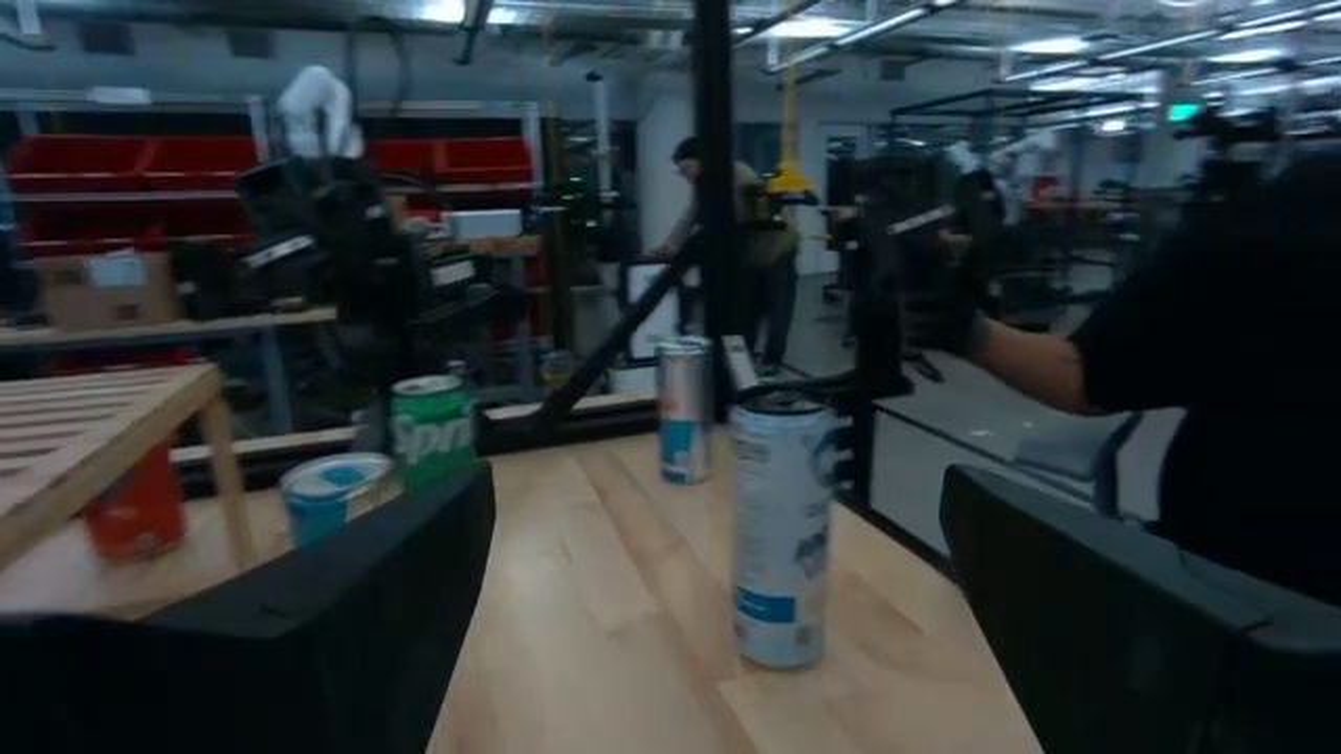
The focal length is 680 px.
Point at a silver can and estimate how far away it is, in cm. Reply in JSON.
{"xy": [780, 524], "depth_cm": 36.9}
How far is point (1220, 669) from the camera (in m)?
0.062
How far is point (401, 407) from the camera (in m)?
0.571
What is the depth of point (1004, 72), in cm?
456.7
